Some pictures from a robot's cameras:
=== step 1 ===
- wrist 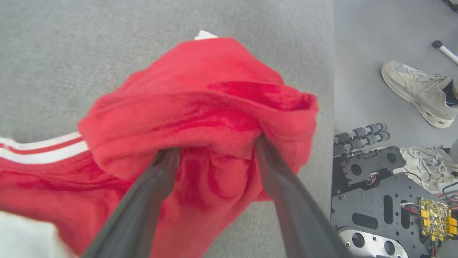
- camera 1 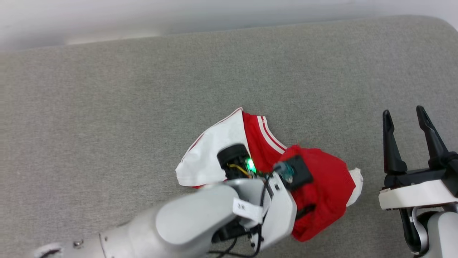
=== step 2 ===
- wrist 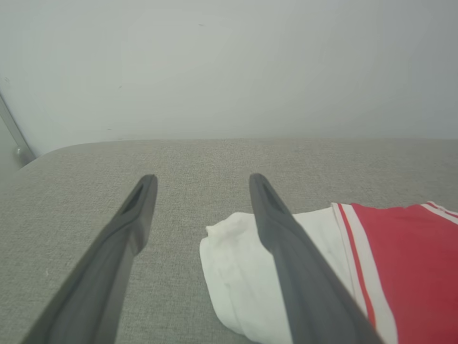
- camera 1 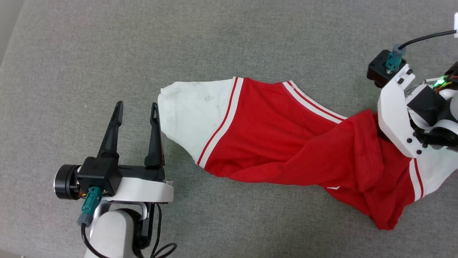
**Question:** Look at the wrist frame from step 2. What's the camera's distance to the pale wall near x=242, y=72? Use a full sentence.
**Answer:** The pale wall near x=242, y=72 is at a depth of 51.7 centimeters.

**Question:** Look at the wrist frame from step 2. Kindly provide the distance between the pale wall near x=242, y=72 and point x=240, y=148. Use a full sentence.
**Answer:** Taking depth into account, the pale wall near x=242, y=72 and point x=240, y=148 are 23.7 centimeters apart.

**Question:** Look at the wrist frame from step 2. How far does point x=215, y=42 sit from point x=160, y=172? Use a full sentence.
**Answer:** A straight line from point x=160, y=172 to point x=215, y=42 would be 33.2 centimeters long.

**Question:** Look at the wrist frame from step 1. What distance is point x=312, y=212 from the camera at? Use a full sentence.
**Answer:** The depth at point x=312, y=212 is 6.4 centimeters.

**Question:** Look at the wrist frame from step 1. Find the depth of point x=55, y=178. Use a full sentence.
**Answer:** Measured from the camera, point x=55, y=178 is 13.5 centimeters away.

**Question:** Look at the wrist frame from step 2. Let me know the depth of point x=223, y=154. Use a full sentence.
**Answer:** The camera is separated from point x=223, y=154 by 35.1 centimeters.

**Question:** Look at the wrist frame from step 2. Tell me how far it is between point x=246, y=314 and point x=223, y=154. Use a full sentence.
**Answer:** The 3D distance between point x=246, y=314 and point x=223, y=154 comes to 22.7 centimeters.

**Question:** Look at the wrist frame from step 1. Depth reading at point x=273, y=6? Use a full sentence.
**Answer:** The range from the camera to point x=273, y=6 is 25.4 centimeters.

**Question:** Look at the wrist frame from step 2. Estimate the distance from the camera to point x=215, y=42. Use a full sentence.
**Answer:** Along the camera's viewing axis, point x=215, y=42 is 48.3 centimeters out.

